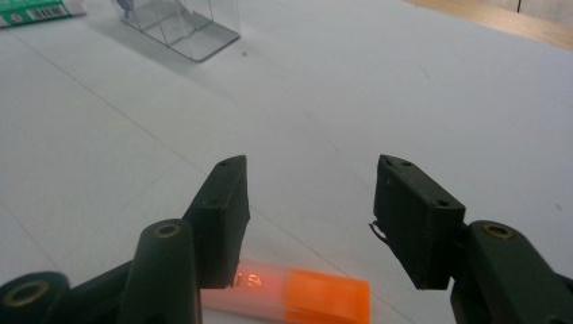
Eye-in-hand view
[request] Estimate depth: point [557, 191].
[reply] 19.1 centimeters.
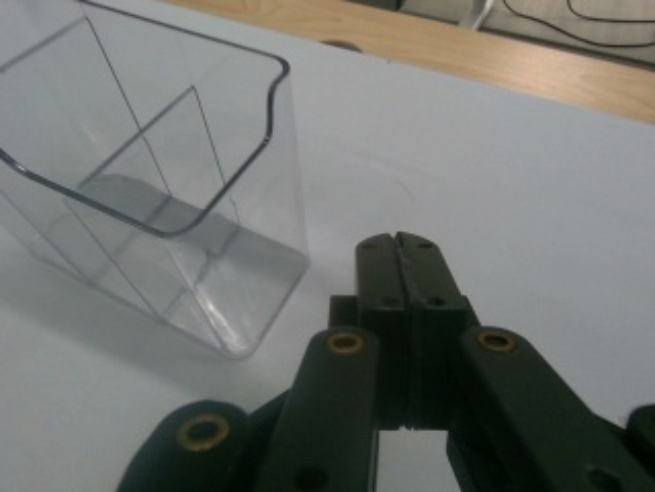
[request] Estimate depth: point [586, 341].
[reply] 18.4 centimeters.
